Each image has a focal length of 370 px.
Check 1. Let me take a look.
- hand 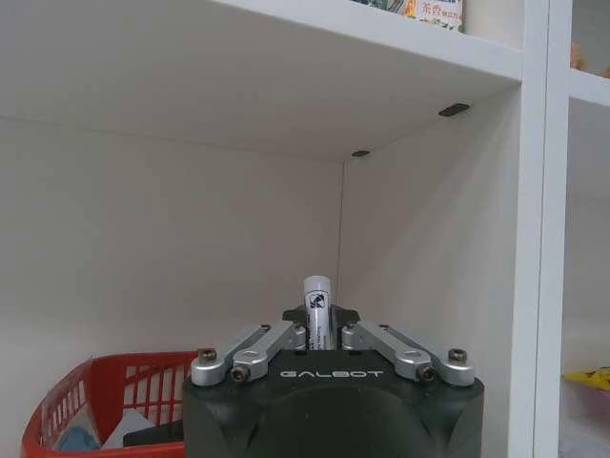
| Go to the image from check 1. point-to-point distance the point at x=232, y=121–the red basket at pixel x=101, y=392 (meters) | 0.259 |
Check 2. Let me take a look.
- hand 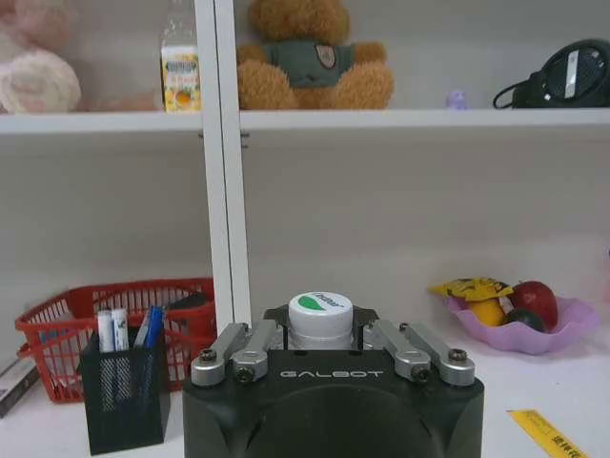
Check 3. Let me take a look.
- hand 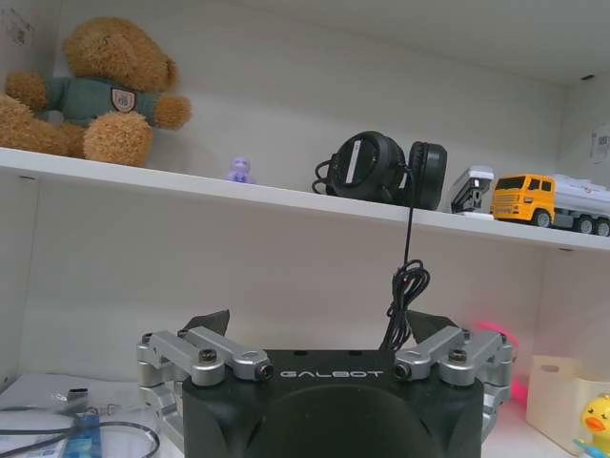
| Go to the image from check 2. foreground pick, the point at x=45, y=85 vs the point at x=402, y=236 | point at x=45, y=85 |
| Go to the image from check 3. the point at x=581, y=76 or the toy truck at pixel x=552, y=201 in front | toy truck at pixel x=552, y=201 |
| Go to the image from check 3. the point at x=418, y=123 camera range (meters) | 0.711 |
